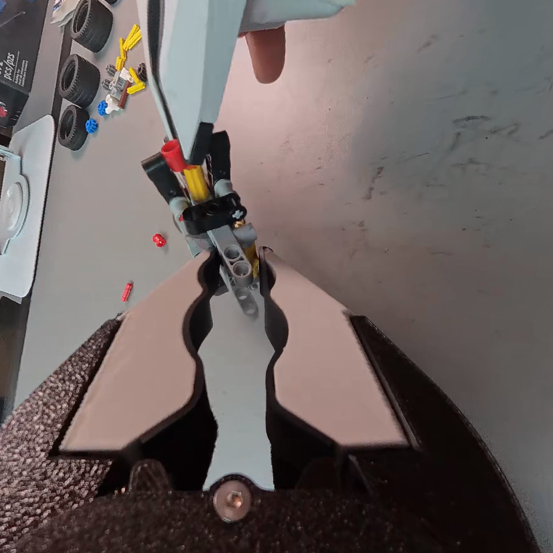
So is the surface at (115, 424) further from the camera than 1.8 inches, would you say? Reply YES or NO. YES
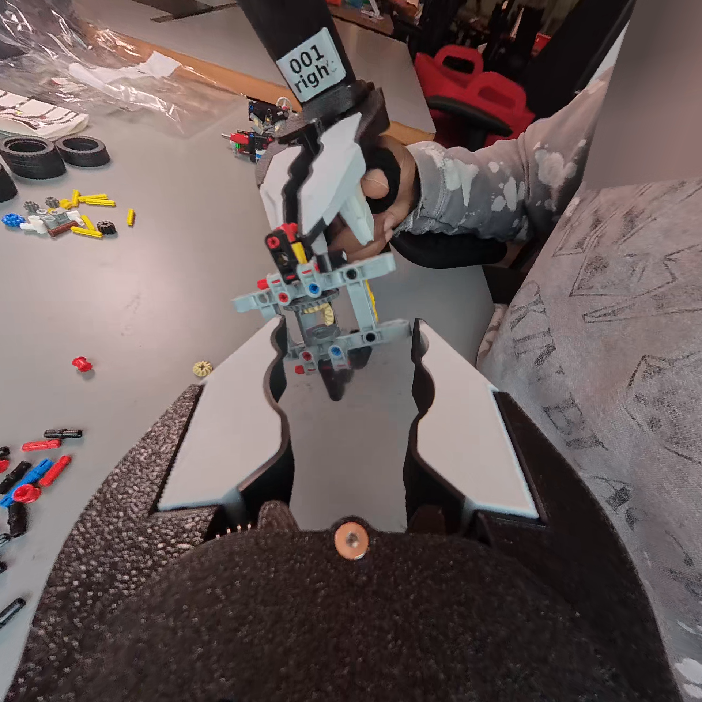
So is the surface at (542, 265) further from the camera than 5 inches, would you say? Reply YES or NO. YES
